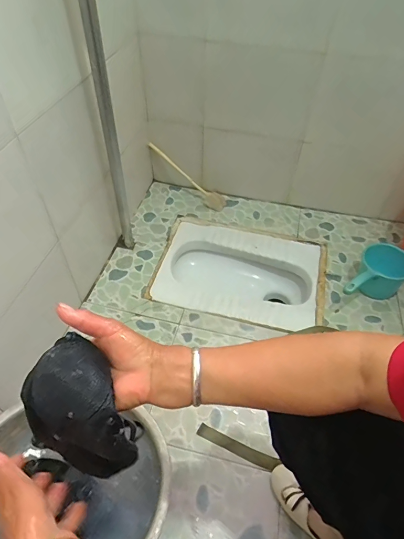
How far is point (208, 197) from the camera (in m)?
1.273
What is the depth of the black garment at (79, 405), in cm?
34.3
